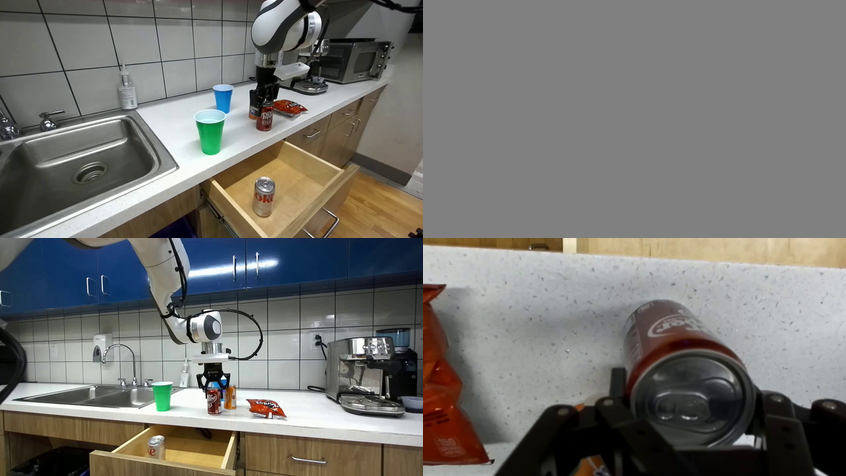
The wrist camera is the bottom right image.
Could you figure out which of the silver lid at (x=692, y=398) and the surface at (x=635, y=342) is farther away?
the surface at (x=635, y=342)
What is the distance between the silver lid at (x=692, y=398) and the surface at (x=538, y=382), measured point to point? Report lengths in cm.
roughly 15.2cm
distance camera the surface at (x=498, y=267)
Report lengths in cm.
roughly 19.7cm
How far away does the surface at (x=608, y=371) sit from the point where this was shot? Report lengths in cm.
roughly 23.4cm
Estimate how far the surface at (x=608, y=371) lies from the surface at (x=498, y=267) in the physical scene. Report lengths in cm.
roughly 11.1cm
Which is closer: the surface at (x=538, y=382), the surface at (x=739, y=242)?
the surface at (x=538, y=382)
